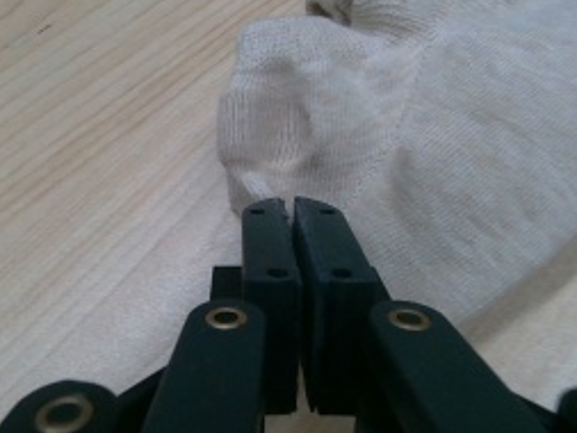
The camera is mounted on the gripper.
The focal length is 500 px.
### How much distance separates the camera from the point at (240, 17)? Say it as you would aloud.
sixteen centimetres

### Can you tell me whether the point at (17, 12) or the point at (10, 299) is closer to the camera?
the point at (10, 299)

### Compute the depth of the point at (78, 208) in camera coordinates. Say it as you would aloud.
thirteen centimetres

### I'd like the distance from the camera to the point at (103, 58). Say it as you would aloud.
sixteen centimetres

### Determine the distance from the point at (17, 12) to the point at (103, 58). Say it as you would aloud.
five centimetres

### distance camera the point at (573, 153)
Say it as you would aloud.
ten centimetres

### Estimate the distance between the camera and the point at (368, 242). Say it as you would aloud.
ten centimetres

